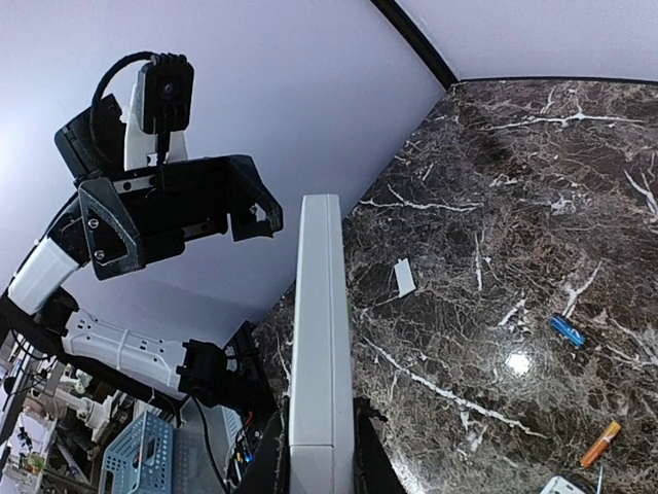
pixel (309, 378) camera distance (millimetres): 83
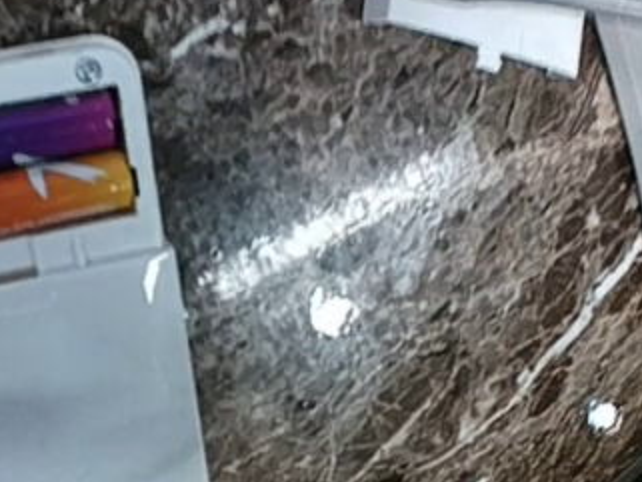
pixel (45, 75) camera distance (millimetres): 96
